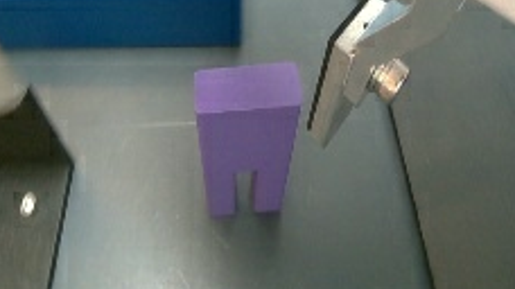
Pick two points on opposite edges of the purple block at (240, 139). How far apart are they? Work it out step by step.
Real size ≈ 5.0 cm
Edge pixels: (200, 143), (295, 135)
Size in pixels = √((295 − 200)² + (143 − 135)²) = 95 px
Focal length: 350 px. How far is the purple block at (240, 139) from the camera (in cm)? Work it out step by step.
Distance from the camera = focal length × real size ÷ size in pixels = 350 × 5.0 ÷ 95 = 18.4 cm
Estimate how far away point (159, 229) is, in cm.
24.8
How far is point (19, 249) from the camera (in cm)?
23.7
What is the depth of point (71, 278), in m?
0.234
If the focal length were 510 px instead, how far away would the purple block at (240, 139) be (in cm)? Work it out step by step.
Distance from the camera = focal length × real size ÷ size in pixels = 510 × 5.0 ÷ 95 = 26.8 cm
